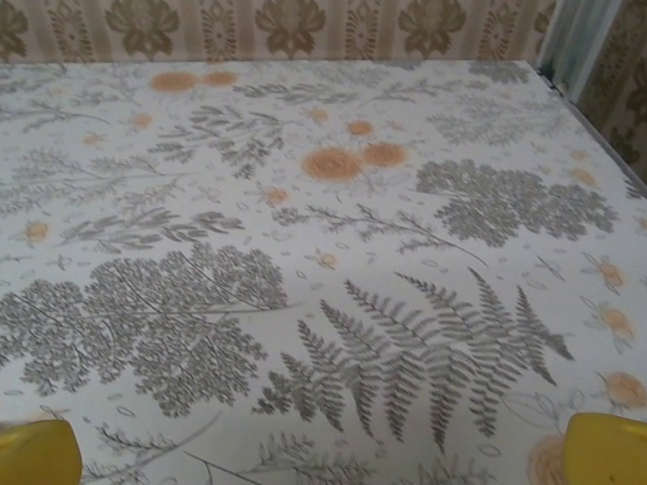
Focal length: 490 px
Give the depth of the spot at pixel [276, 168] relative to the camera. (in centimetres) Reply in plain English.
That's 34.6 centimeters.
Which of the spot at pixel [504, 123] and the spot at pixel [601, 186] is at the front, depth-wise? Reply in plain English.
The spot at pixel [601, 186].
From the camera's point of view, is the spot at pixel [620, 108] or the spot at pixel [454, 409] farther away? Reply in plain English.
The spot at pixel [620, 108] is farther.
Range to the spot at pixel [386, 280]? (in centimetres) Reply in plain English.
The depth is 27.4 centimeters.
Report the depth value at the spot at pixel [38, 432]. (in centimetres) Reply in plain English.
Roughly 8.2 centimeters from the viewpoint.
